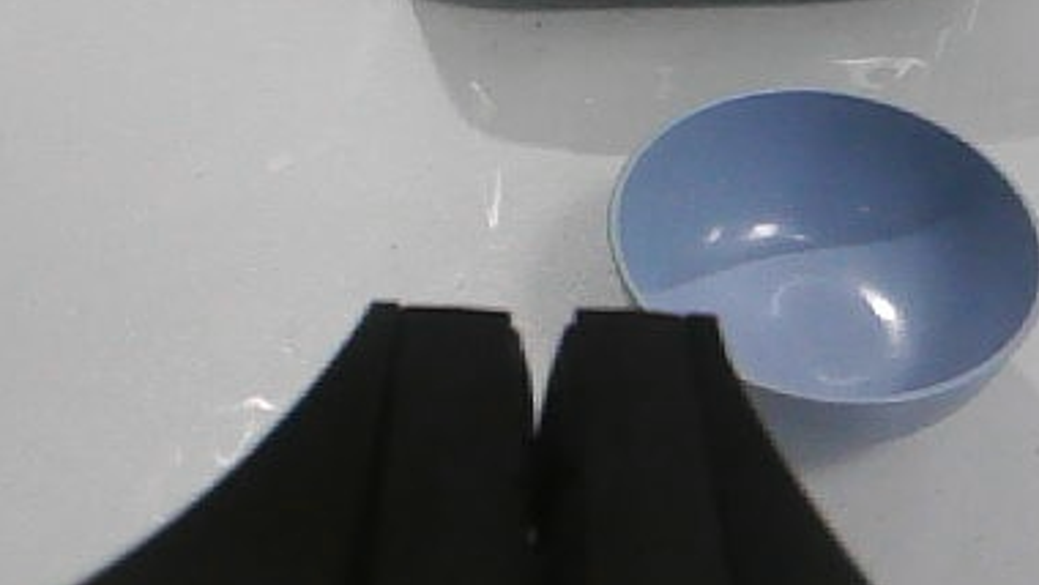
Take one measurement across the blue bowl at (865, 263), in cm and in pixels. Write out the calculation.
Real span ≈ 13.4 cm
Opposite edges: (622, 179), (1032, 315)
Apparent span = √((1032 - 622)² + (315 - 179)²) = 432 px
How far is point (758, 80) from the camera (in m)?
0.566
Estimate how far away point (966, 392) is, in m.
0.383
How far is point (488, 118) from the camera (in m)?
0.550
